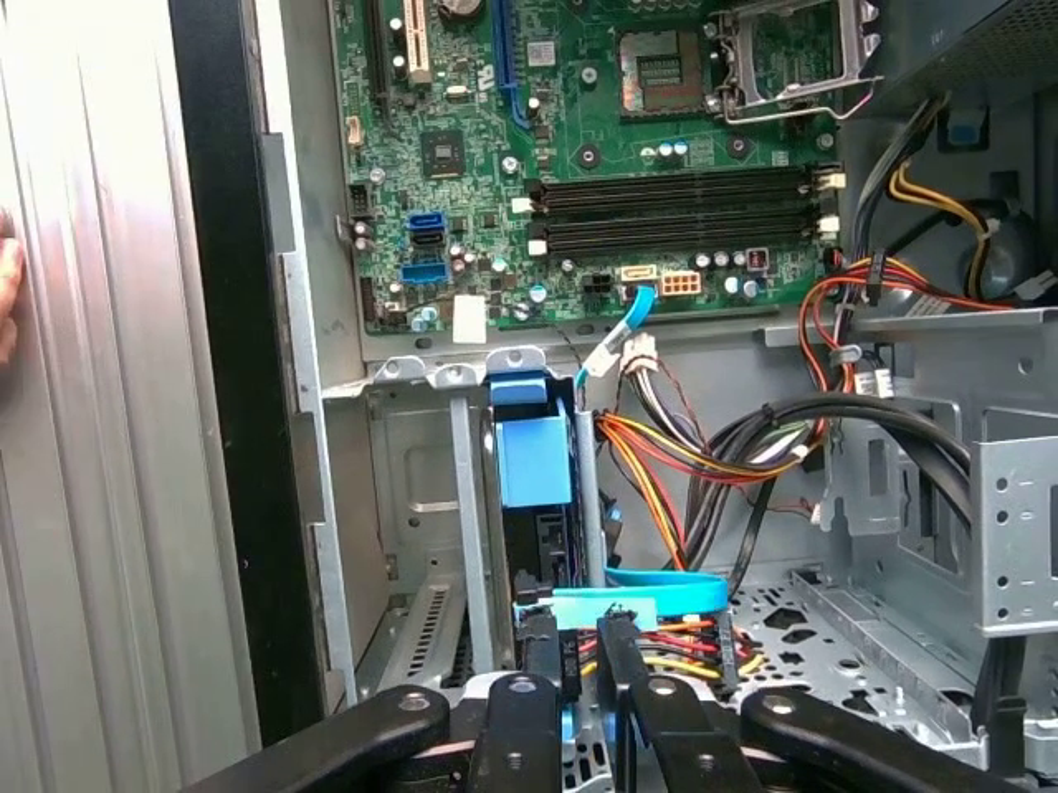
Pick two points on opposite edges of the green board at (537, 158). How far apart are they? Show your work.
Physical size ≈ 24.1 cm
Edge pixels: (349, 167), (832, 144)
Apparent size = √((832 − 349)² + (167 − 144)²) = 484 px
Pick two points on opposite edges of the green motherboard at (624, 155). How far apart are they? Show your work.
Physical size ≈ 24.1 cm
Edge pixels: (349, 167), (833, 146)
Apparent size = √((833 − 349)² + (167 − 146)²) = 484 px
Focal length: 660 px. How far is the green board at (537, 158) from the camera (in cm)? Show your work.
Depth = focal length × physical size ÷ apparent size = 660 × 24.1 ÷ 484 = 32.9 cm
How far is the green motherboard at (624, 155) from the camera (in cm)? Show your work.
Depth = focal length × physical size ÷ apparent size = 660 × 24.1 ÷ 484 = 32.9 cm
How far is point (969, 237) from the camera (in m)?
0.340
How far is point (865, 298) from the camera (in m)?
0.312
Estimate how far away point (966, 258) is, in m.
0.341
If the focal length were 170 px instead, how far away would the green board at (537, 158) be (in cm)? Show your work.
Depth = focal length × physical size ÷ apparent size = 170 × 24.1 ÷ 484 = 8.5 cm
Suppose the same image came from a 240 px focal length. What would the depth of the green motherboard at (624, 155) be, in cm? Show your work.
Depth = focal length × physical size ÷ apparent size = 240 × 24.1 ÷ 484 = 12.0 cm
